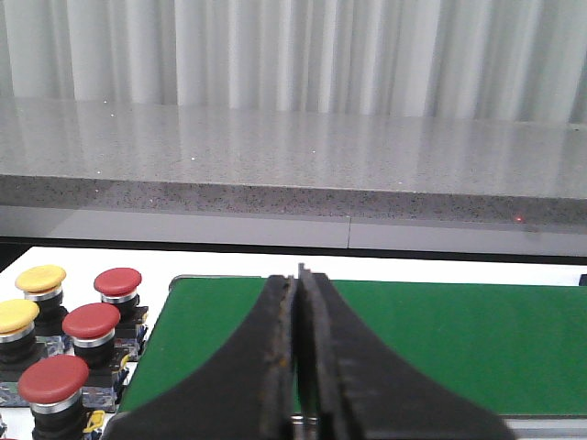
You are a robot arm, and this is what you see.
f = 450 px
- Give me the depth of the green belt at (458, 339).
A. 166 millimetres B. 327 millimetres C. 642 millimetres
- B
- Distance from the green belt at (458, 339) to the surface at (399, 18)?
A. 1402 millimetres B. 922 millimetres C. 606 millimetres D. 2131 millimetres
- B
- Give the depth of the surface at (123, 42) relative to the camera.
A. 1948 millimetres B. 1049 millimetres C. 565 millimetres
- B
